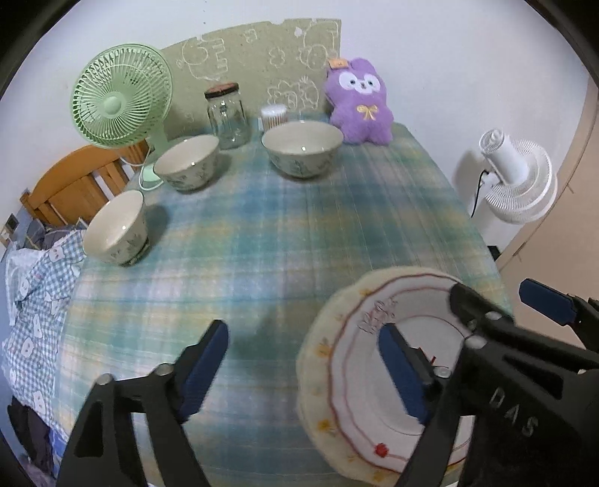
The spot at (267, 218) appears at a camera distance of 32.1 cm.
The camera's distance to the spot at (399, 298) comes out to 19.3 cm.
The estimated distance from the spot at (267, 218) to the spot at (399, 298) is 20.9 cm.
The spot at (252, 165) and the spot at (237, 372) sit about 35.4 cm from each other.
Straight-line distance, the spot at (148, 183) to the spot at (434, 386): 56.8 cm.
